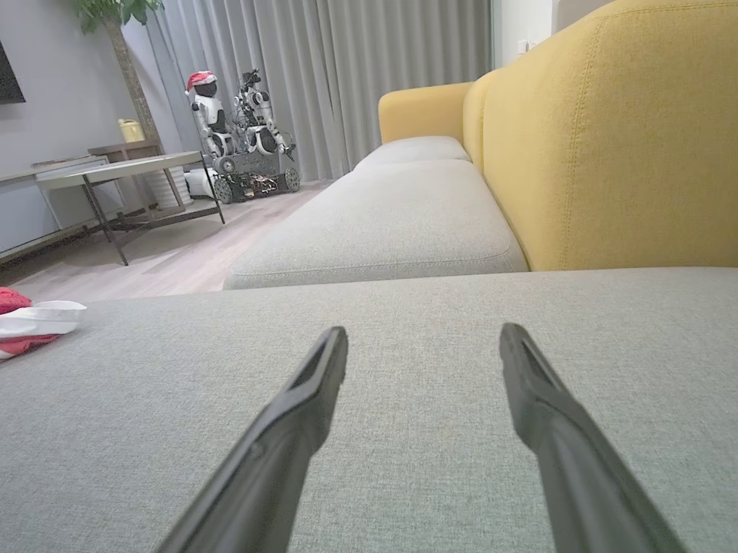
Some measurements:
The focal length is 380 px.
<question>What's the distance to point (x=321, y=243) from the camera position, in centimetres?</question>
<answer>72.5 cm</answer>
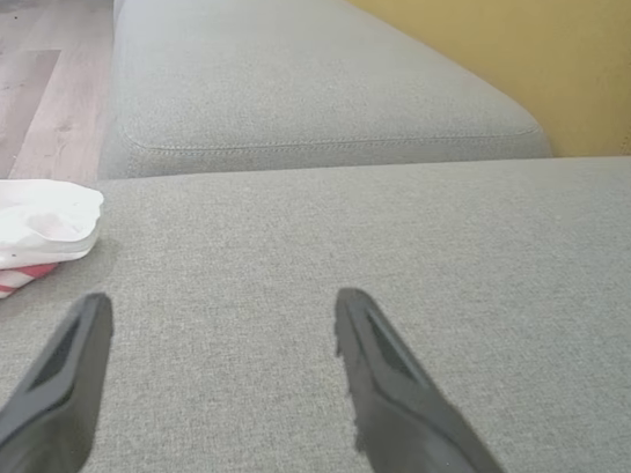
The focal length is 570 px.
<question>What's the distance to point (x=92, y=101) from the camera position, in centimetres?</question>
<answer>171.9 cm</answer>
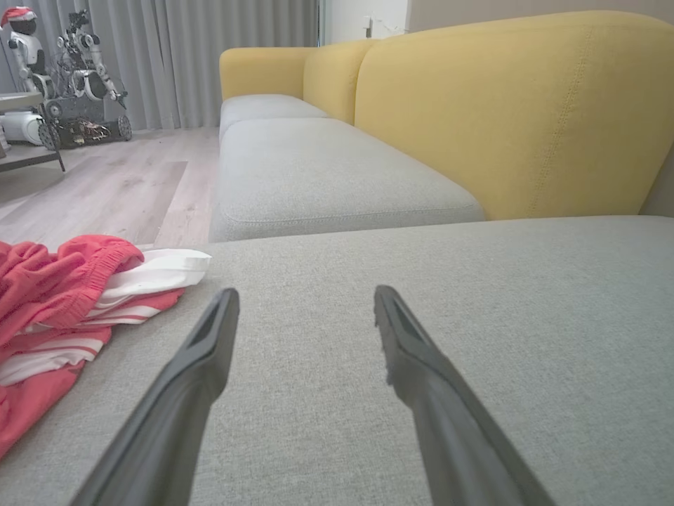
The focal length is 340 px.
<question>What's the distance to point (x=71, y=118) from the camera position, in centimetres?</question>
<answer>254.7 cm</answer>
